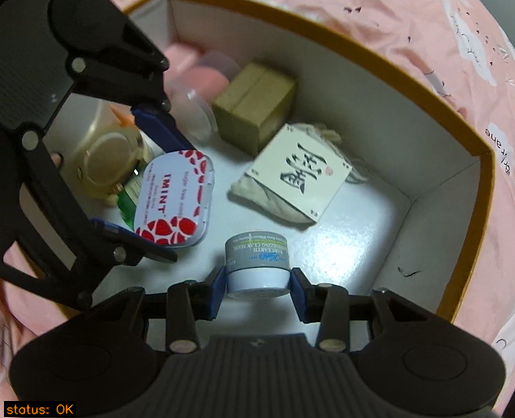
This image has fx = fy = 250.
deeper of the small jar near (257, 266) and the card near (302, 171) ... The card
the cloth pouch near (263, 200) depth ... 8 inches
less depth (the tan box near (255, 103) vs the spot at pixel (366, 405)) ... The spot at pixel (366, 405)
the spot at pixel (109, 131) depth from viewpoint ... 8 inches
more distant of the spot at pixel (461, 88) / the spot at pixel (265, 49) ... The spot at pixel (461, 88)
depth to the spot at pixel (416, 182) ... 8 inches
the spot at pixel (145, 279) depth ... 7 inches
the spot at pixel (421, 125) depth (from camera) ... 6 inches
